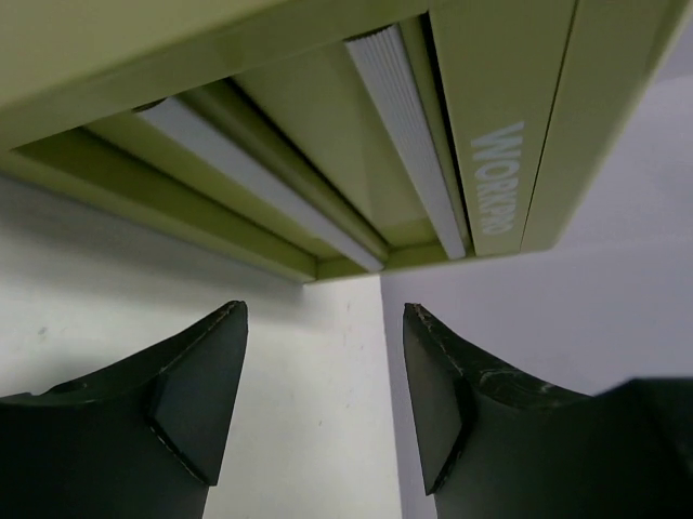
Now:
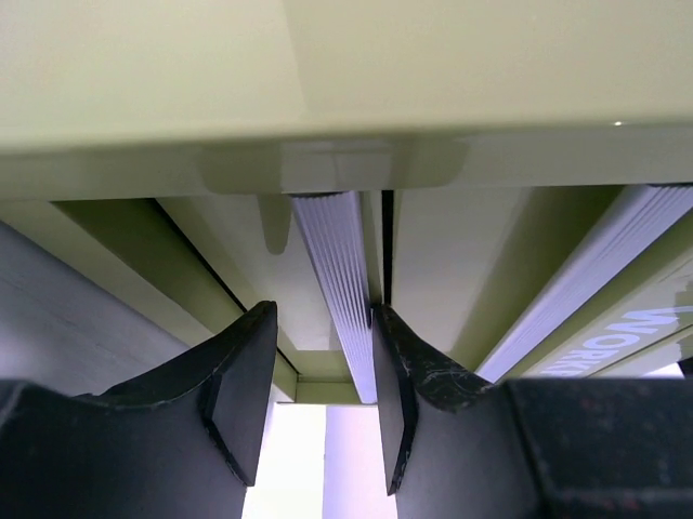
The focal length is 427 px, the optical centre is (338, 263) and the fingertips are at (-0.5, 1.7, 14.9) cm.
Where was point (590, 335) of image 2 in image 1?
[471, 168]
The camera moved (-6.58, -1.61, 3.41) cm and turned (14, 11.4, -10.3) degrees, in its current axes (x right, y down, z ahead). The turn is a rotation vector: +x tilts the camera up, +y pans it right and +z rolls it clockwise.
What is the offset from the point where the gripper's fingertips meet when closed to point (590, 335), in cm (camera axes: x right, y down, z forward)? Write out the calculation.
Match in image 1: (471, 168)
Lens distortion: small
Corrected for the turn = (471, 168) rotated by (-14, -11.4, 10.3) degrees = (385, 292)
Shift in x = 385 - 590 = -205 px
Pixels from centre = 385 - 338 = 47 px
Depth = (focal length * move right - pixels from centre * move ahead) / shift = (427 * (-6.58) - 47 * 3.41) / (-205) = (-2809.66 - 160.27) / (-205) = -2969.93 / (-205) = 14.5 cm
Right of the camera: about 8.7 cm
Down from the camera: about 2.5 cm
Offset = (right, down, depth) - fingertips = (8.7, 2.5, 14.5) - (-0.5, 1.7, 14.9) = (9.2, 0.8, -0.4) cm
Between the fingers? no
